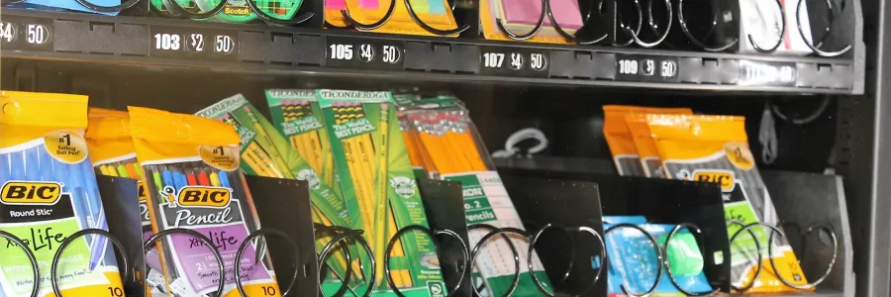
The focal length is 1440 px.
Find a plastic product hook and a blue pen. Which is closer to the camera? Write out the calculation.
Plastic product hook: pixel (520, 139), depth ≈ 170.0 cm
Blue pen: pixel (95, 213), depth ≈ 126.0 cm
Depths: 126.0 < 170.0
Answer: blue pen
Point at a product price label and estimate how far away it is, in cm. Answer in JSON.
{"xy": [193, 43], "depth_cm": 124.6}
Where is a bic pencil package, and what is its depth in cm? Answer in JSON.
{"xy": [634, 139], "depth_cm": 161.2}
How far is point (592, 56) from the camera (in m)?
1.379
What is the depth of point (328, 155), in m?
1.475
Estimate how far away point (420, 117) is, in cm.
154.2
